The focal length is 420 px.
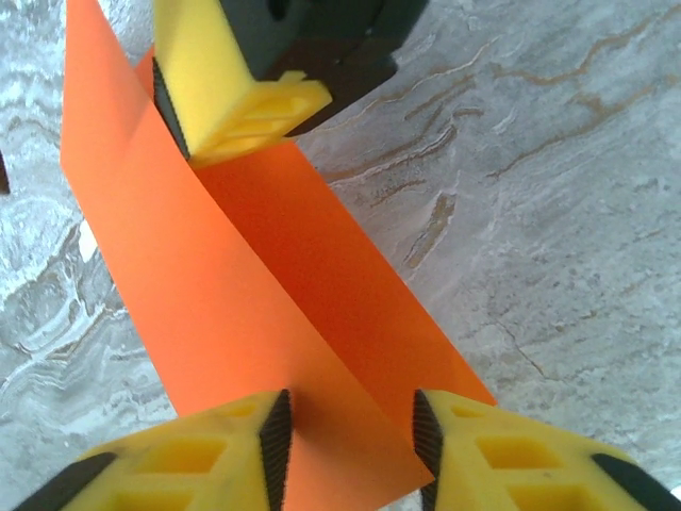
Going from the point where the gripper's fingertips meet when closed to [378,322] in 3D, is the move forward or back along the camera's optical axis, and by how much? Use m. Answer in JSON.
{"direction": "forward", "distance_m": 0.027}

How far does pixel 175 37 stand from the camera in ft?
0.281

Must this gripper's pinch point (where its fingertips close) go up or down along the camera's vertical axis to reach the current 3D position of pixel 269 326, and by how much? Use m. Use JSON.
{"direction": "up", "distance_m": 0.019}

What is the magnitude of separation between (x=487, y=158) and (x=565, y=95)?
0.025 metres

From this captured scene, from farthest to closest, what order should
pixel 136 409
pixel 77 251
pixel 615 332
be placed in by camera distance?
pixel 77 251
pixel 136 409
pixel 615 332

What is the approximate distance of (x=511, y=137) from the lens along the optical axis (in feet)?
0.378

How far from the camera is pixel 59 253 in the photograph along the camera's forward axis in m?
0.191

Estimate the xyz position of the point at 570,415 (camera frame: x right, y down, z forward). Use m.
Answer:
(0.056, 0.040, 0.104)

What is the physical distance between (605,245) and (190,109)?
10.3 centimetres

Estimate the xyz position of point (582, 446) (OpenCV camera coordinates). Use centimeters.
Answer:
(3.6, 2.9, 6.3)

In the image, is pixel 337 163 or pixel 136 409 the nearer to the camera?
pixel 337 163

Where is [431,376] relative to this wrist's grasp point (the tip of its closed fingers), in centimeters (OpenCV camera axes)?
(2.2, -0.2, 2.1)

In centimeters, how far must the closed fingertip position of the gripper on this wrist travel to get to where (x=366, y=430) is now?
1.0

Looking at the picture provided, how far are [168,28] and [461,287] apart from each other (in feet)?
0.312

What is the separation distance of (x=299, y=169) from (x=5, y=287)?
0.565 feet

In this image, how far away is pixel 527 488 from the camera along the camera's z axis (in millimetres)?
55

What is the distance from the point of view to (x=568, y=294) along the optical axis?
0.106 meters

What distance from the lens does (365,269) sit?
0.127 meters

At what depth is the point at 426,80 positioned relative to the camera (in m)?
0.127

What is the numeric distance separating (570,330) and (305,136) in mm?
100

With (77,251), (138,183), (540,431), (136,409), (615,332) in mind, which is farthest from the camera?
(77,251)

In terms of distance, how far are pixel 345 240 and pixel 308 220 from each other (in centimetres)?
1.4

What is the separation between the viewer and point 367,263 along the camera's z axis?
0.127 metres

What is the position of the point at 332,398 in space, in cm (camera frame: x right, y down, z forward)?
(-0.3, 3.0, 8.8)

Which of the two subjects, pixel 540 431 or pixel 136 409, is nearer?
pixel 540 431

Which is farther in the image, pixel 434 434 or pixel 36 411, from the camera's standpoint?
pixel 36 411

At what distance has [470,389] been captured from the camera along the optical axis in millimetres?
112
